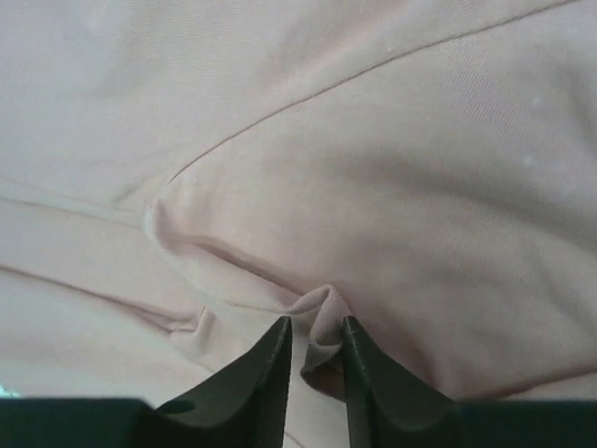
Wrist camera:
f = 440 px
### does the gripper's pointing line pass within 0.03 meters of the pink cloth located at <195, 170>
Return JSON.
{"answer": false}

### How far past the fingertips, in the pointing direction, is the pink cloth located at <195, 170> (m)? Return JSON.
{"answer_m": 0.064}

